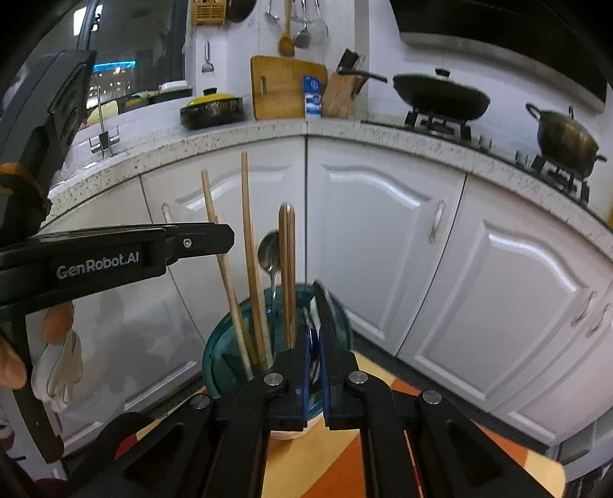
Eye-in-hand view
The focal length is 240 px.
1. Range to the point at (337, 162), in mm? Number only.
592
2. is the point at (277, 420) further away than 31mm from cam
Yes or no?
yes
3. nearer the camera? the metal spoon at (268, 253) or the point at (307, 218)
metal spoon at (268, 253)
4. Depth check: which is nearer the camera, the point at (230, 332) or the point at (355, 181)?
point at (230, 332)
